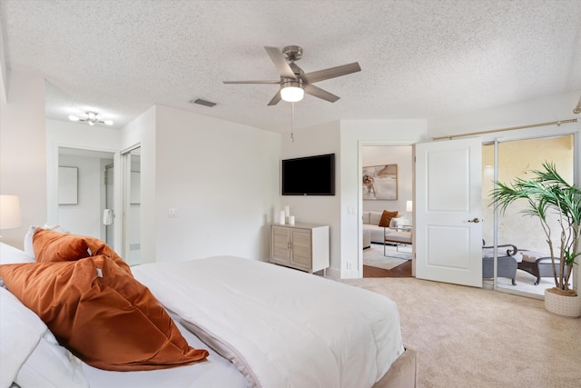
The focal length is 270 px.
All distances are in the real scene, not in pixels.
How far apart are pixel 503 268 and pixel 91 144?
6.27 meters

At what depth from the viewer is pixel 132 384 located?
833 millimetres

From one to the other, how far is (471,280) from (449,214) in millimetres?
898

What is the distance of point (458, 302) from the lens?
3.12 metres

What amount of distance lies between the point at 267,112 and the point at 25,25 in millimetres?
2428

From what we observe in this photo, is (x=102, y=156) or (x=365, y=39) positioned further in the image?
(x=102, y=156)

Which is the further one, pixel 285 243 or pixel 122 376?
pixel 285 243

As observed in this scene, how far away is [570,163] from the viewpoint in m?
3.11

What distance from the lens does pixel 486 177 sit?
12.1ft

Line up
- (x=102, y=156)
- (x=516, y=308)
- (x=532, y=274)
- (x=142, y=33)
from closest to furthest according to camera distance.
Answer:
(x=142, y=33) → (x=516, y=308) → (x=532, y=274) → (x=102, y=156)

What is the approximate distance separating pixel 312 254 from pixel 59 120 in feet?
13.8

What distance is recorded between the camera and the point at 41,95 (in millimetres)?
2609

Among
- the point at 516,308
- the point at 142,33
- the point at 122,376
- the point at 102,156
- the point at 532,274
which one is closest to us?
the point at 122,376

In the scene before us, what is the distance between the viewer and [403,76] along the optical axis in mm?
2682

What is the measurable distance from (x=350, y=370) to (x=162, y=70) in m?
2.76

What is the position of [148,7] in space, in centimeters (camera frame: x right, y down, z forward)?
(-90, -118, 171)

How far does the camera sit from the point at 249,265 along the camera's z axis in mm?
2127

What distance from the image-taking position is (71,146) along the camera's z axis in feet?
13.5

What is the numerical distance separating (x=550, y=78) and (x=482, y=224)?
185cm

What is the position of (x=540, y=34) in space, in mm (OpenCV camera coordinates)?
(1826, -1166, 1979)

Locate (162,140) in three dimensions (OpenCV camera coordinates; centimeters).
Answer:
(-164, -68, 346)

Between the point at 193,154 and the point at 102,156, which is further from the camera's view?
the point at 102,156

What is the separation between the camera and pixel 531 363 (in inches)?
77.9
